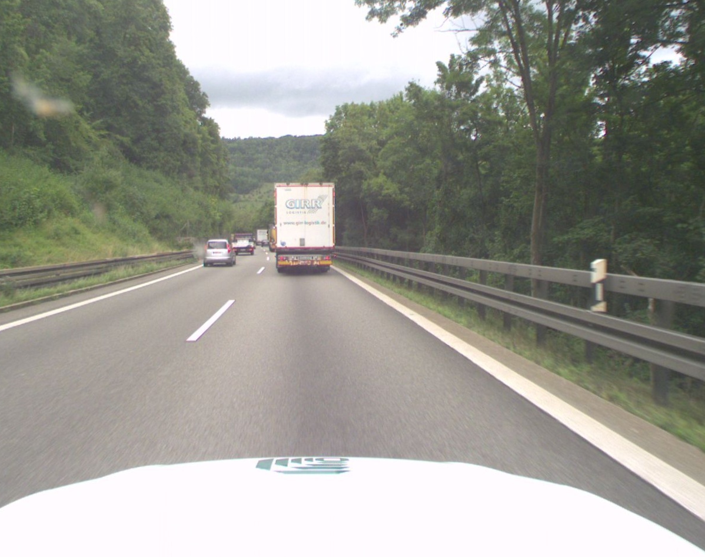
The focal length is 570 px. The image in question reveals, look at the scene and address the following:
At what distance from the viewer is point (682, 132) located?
59.2 ft

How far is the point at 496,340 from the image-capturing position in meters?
8.87

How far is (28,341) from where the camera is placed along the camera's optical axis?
26.8ft

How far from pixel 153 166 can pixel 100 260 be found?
33185mm

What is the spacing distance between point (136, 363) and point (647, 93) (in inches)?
656

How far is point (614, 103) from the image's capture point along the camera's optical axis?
16842mm

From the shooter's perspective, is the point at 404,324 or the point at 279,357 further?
the point at 404,324

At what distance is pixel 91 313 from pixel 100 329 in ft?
7.12

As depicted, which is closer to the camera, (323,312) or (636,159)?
(323,312)

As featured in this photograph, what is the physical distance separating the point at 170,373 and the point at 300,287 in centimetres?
1177

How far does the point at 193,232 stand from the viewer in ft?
140

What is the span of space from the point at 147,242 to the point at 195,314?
25.1m

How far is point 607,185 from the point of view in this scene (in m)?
19.5

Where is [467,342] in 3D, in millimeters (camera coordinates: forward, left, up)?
(8536, -1610, -893)

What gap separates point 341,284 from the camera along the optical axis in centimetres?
1901

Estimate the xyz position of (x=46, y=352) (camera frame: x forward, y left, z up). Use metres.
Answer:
(7.71, 4.33, -1.02)

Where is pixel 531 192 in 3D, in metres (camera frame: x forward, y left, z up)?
(22.62, -6.73, 3.31)

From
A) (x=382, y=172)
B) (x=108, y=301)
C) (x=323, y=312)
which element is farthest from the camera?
(x=382, y=172)

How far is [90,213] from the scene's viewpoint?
29.2m

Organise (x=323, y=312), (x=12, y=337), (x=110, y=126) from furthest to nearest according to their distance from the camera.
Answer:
(x=110, y=126)
(x=323, y=312)
(x=12, y=337)

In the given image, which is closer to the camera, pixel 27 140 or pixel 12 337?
pixel 12 337

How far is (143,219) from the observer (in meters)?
38.5

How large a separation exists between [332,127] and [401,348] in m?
48.9
